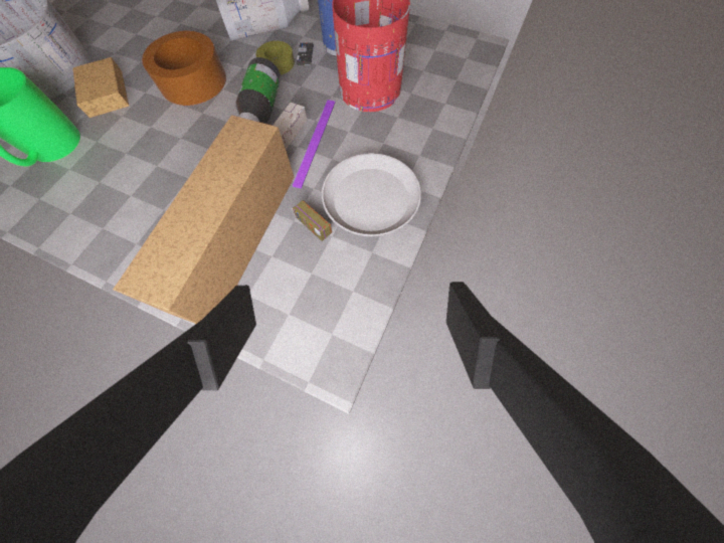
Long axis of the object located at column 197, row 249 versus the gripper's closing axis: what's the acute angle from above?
70 degrees

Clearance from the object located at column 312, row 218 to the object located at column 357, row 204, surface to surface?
0.007 meters

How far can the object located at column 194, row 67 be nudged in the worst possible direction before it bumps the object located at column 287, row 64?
0.059 meters

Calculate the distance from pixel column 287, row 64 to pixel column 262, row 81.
0.097 meters

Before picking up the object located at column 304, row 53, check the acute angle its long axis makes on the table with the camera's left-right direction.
88 degrees

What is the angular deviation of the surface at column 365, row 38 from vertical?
0 degrees

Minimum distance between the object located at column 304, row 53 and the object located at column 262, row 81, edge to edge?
0.061 meters

